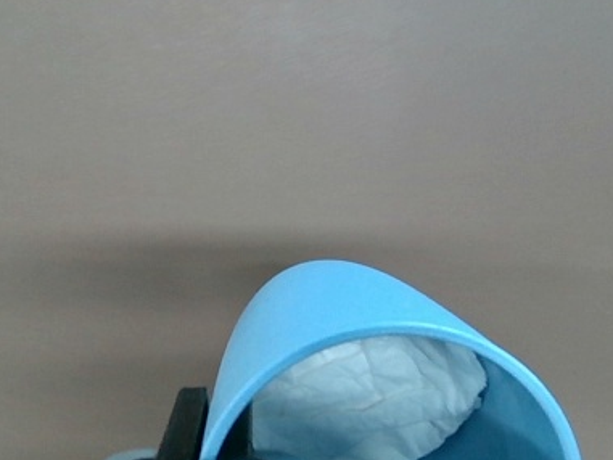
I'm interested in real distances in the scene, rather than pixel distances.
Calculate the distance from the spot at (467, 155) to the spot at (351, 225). approximately 63 millimetres
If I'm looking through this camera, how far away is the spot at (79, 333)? approximately 296 millimetres
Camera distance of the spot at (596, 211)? approximately 306 millimetres
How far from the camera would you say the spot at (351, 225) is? approximately 298 millimetres
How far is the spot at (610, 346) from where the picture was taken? approximately 318 millimetres
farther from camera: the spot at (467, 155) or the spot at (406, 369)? the spot at (467, 155)
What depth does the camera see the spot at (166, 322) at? approximately 298 millimetres
